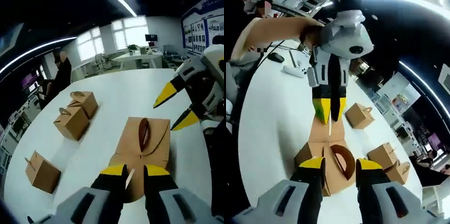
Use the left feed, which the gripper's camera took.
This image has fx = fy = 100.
- Tell me the distance from the viewpoint to the white table at (125,90).
- 536 millimeters
- Checking: how far is the person at (62,70) from my camera right now?
- 1451 millimeters
- camera distance: the spot at pixel (177,147) less than the brown paper box at (150,144)?
- no
- distance the white table at (125,90) and the brown paper box at (150,144)
- 419 millimeters
- What distance separates the spot at pixel (111,54) from the camera?
- 4249 millimeters
- How far back from the lens is the spot at pixel (80,73)?
- 3917 millimeters
